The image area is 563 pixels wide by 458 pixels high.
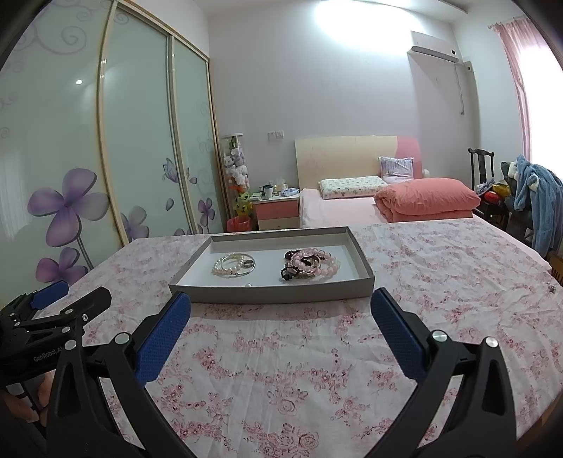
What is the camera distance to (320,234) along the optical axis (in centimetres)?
48.1

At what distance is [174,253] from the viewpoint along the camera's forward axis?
1.715 ft

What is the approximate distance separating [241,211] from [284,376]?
2.23 meters

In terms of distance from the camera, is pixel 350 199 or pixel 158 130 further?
pixel 350 199

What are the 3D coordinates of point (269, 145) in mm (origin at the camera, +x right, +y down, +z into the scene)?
(-130, -923, 2300)

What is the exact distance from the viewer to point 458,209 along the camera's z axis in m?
1.06

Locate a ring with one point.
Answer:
(233, 264)

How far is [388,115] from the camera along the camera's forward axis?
2029 mm

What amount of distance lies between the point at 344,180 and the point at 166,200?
1.65 metres

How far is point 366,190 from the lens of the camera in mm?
1866

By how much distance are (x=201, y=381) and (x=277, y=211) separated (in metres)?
2.03

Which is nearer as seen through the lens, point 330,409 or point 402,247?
point 330,409

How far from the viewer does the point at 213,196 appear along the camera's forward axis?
220.7 cm

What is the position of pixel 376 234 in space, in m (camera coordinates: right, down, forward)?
(0.231, 0.014, 0.492)

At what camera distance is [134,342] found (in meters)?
0.06

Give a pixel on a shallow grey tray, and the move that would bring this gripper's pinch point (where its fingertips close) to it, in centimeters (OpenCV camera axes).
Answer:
(271,294), offset (-1.6, 5.7, 17.0)

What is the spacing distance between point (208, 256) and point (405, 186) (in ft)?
4.33

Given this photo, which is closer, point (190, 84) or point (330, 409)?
point (330, 409)

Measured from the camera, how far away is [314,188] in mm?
2349
